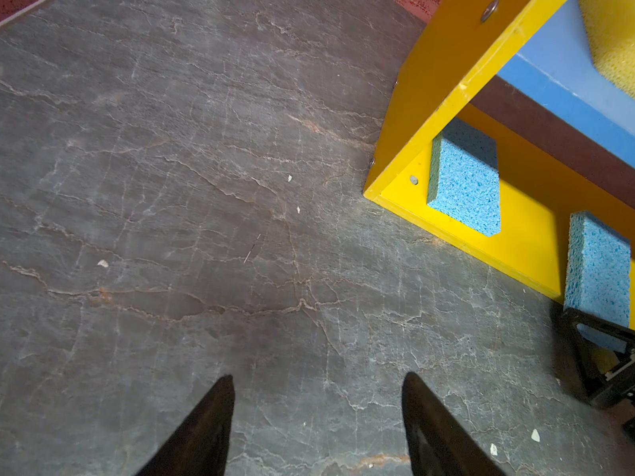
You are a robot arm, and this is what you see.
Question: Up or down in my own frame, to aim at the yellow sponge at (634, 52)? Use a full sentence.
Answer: Judging by the wrist camera, the tool tip reaches alignment with the yellow sponge at (634, 52) by moving up.

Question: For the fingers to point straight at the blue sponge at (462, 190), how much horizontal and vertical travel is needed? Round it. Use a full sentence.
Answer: Depth aside, aligning with the blue sponge at (462, 190) needs a move of 14 cm to the right and 1 cm up.

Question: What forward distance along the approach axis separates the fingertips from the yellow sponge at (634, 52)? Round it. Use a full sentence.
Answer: Along the gripper's pointing direction, the yellow sponge at (634, 52) lies ahead of the fingertips by 11 cm.

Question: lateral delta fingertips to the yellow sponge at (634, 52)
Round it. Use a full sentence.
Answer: To line the gripper up with the yellow sponge at (634, 52), it needs to move 17 cm to the right.

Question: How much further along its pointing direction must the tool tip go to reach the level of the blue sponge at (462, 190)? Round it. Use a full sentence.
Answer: The approach-axis offset between the TCP and the blue sponge at (462, 190) is 19 cm.

